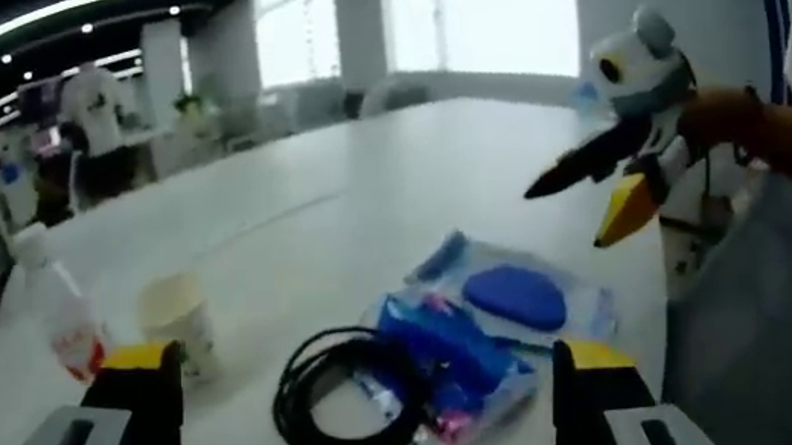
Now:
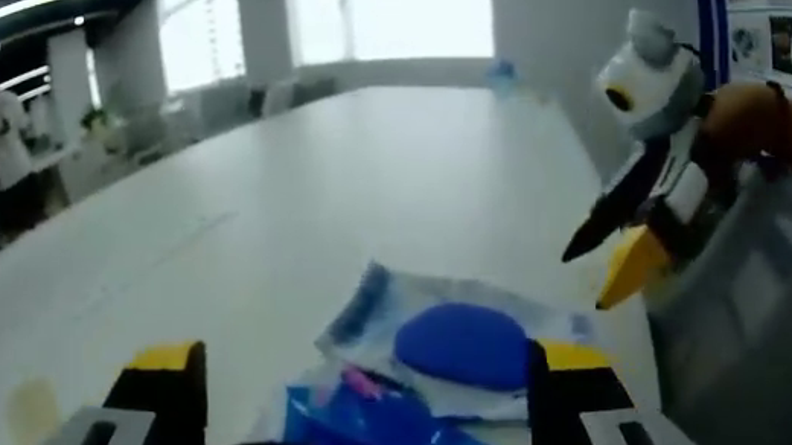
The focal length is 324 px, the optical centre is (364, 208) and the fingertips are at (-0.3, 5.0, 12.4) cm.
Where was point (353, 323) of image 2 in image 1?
[434, 269]
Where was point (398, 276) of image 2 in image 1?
[473, 242]
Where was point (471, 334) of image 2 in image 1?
[522, 288]
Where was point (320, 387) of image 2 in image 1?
[406, 302]
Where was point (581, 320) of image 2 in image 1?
[606, 293]
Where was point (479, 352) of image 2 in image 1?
[526, 300]
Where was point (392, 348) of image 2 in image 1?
[461, 289]
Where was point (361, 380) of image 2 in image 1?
[438, 301]
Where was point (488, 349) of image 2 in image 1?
[533, 300]
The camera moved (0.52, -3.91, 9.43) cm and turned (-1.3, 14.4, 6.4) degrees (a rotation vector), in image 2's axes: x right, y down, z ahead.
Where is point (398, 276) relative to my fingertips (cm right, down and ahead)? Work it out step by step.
Same point in image 1: (473, 242)
Lens distortion: small
Without the rotation = (473, 242) rotated by (1.3, -14.4, -6.4) degrees = (390, 226)
Parallax in y = 226 - 276 = -50 px
Pixels from centre = 226 - 208 = 18 px
Depth = (focal length × move down - pixels from centre × move ahead) / parallax = (324 × (-3.91) - 18 × 9.43) / (-50) = (-1266.84 - 169.74) / (-50) = -1436.58 / (-50) = 28.7 cm
Right of the camera ≈ 3.0 cm
Down from the camera ≈ 6.2 cm
Offset = (right, down, depth) - fingertips = (3.0, 6.2, 28.7) - (-0.3, 5.0, 12.4) = (3.3, 1.2, 16.3) cm
Between the fingers? no
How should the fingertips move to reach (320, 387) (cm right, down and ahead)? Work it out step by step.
Same point in image 1: (406, 302)
Lens distortion: too large to triangulate
Depth ≈ 18.0 cm
Right of the camera ≈ -2.8 cm
Down from the camera ≈ 11.3 cm
Offset = (right, down, depth) - fingertips = (-2.8, 11.3, 18.0) - (-0.3, 5.0, 12.4) = (-2.5, 6.3, 5.6) cm
Between the fingers? no
